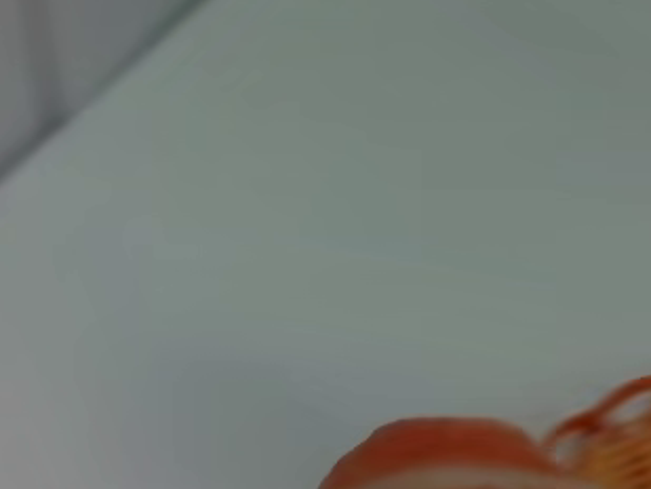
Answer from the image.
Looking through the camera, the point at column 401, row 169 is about 0.480 metres away.
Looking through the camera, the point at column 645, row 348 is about 0.416 metres away.
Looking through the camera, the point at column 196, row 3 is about 0.567 metres away.
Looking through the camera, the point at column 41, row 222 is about 0.463 metres away.
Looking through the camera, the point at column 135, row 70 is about 0.527 metres away.
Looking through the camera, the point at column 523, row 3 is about 0.555 metres away.
